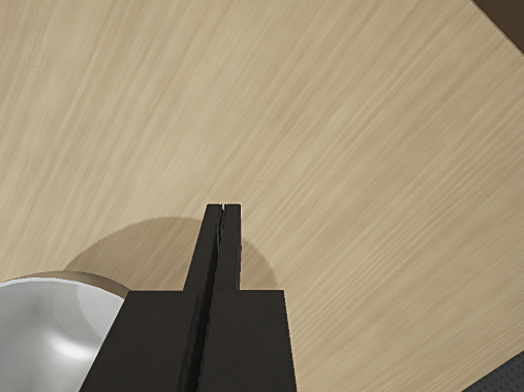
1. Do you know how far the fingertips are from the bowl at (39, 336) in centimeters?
29.2 centimetres
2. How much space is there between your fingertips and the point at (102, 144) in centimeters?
15.6 centimetres
